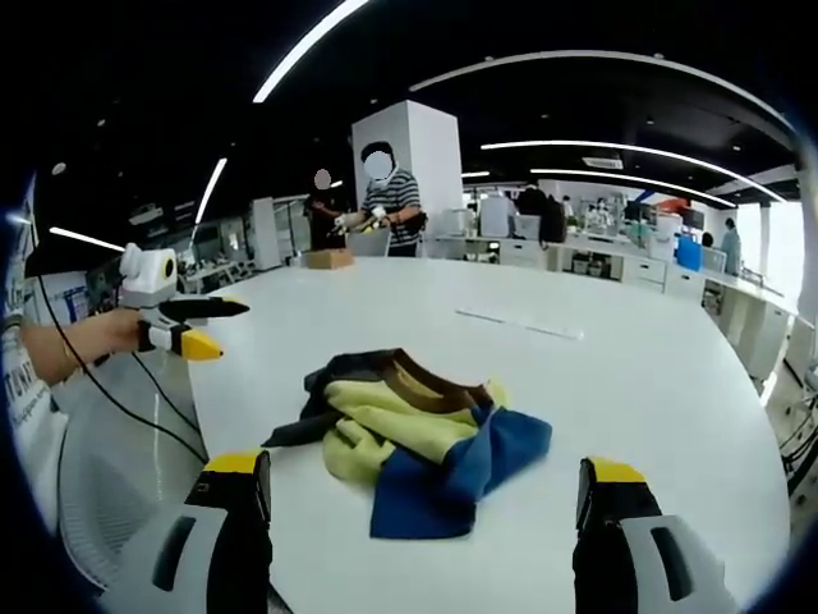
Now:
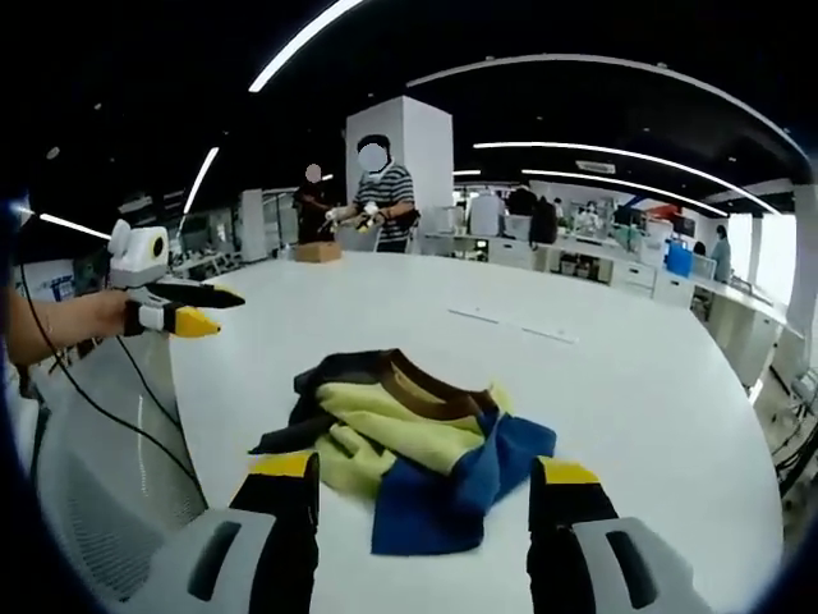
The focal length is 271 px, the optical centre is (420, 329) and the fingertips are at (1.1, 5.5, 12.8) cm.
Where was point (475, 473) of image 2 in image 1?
[466, 462]
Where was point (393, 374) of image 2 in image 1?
[396, 371]
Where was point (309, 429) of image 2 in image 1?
[319, 423]
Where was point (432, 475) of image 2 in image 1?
[428, 464]
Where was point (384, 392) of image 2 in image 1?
[386, 388]
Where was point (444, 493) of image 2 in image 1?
[437, 480]
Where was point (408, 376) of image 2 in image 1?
[410, 373]
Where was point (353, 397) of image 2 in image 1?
[358, 393]
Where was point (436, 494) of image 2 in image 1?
[430, 482]
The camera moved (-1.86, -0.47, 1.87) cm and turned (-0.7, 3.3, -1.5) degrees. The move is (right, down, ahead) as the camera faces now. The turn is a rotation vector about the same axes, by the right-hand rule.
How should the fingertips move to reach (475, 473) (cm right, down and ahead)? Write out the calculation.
Match in image 1: (466, 462)
Lens distortion: too large to triangulate
Depth by eye ≈ 18.2 cm
Right of the camera ≈ 4.2 cm
Down from the camera ≈ 10.9 cm
Offset = (right, down, depth) − fingertips = (4.2, 10.9, 18.2) − (1.1, 5.5, 12.8) = (3.1, 5.4, 5.4) cm
Between the fingers? no
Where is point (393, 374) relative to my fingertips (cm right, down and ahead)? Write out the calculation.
Match in image 1: (396, 371)
Lens distortion: small
With the camera's turn undone = (396, 371) rotated by (0.7, -3.3, 1.5) degrees = (379, 367)
Disparity in x = 379 − 393 = -14 px
Pixels from centre = 379 − 420 = -41 px
Depth = (focal length × move right − pixels from centre × move ahead) ÷ disparity = (271 × (-1.86) − (-41) × 1.87) ÷ (-14) = (-504.06 − (-76.67)) ÷ (-14) = -427.39 ÷ (-14) = 30.5 cm
Right of the camera = (x − centre x) × depth ÷ focal length = (393 − 420) × 30.5 ÷ 271 = -3.0 cm
Down from the camera = (y − centre y) × depth ÷ focal length = (374 − 329) × 30.5 ÷ 271 = 5.1 cm
Offset = (right, down, depth) − fingertips = (-3.0, 5.1, 30.5) − (1.1, 5.5, 12.8) = (-4.1, -0.4, 17.7) cm
Between the fingers? no
